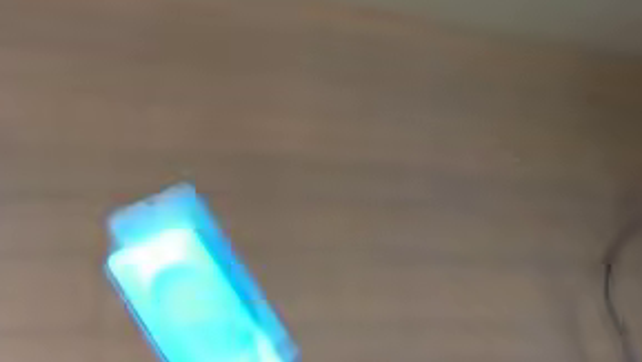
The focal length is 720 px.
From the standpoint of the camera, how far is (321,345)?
19.50 inches

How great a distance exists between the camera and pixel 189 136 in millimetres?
549

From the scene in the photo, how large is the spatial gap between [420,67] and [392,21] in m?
0.059

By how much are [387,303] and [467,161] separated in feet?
0.580

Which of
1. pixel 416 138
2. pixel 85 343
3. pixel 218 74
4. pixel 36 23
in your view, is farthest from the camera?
pixel 416 138

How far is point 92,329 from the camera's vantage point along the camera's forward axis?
0.442 metres

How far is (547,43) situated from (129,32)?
17.94 inches

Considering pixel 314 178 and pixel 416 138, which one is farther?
pixel 416 138

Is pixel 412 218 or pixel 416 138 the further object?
pixel 416 138

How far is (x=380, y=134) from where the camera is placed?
2.058ft

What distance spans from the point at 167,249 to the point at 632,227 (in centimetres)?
44.5

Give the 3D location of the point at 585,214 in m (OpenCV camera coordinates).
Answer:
(0.244, 0.031, 0.671)

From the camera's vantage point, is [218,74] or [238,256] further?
[218,74]

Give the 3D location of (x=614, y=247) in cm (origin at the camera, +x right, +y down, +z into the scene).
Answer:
(26.8, 6.1, 66.2)

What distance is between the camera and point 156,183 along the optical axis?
1.692 ft

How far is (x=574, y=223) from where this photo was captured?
0.658 metres

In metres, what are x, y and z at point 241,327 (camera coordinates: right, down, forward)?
(-0.053, 0.097, 0.473)

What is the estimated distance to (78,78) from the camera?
0.539m

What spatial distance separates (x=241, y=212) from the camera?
1.735ft

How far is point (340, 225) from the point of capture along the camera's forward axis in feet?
1.827

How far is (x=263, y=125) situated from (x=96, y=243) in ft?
0.565

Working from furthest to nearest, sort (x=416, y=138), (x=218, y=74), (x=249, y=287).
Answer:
(x=416, y=138) > (x=218, y=74) > (x=249, y=287)

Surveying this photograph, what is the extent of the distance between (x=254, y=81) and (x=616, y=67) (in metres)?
0.448
